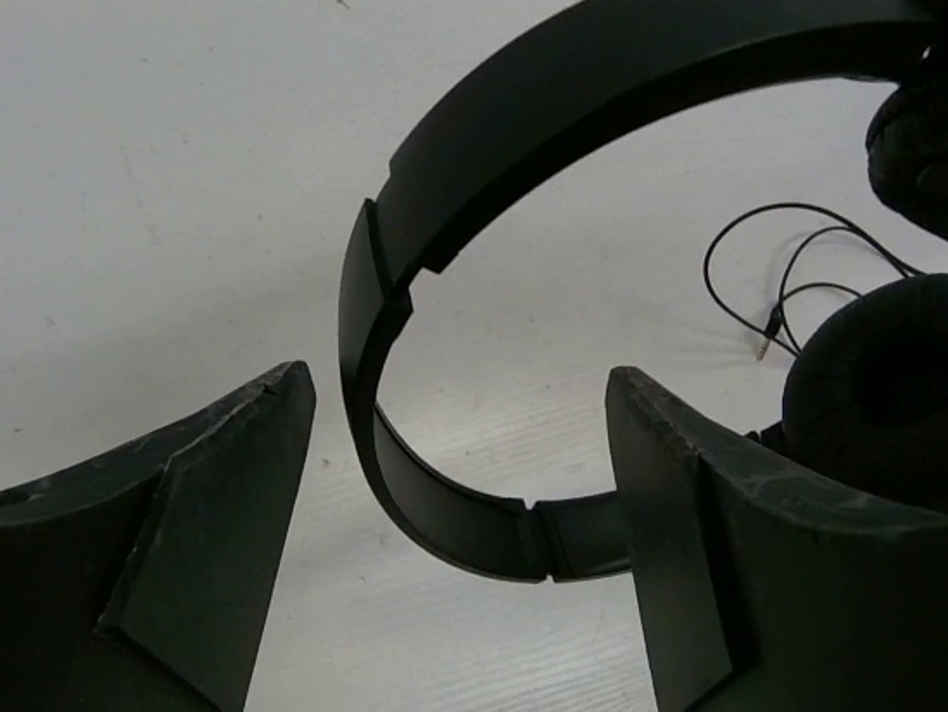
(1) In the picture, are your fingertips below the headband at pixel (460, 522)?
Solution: No.
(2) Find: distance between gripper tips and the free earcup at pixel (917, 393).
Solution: 12.0 cm.
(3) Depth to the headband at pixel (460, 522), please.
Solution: 18.1 cm.
